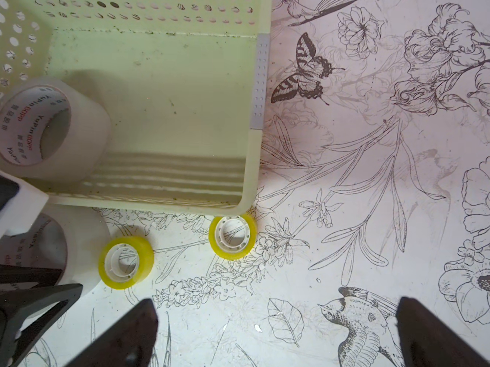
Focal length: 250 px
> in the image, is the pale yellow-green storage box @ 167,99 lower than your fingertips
No.
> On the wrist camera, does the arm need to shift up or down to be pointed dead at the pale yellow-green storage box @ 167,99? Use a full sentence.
To point straight at the pale yellow-green storage box @ 167,99, the robot's hand shifts in its camera picture up.
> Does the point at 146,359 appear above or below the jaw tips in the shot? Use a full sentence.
The point at 146,359 appears below the jaw tips in the shot.
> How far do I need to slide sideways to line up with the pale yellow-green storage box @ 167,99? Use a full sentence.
Centering the tool tip on the pale yellow-green storage box @ 167,99 calls for a sideways translation of 0.131m to the left.
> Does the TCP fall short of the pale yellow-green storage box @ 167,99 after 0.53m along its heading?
No.
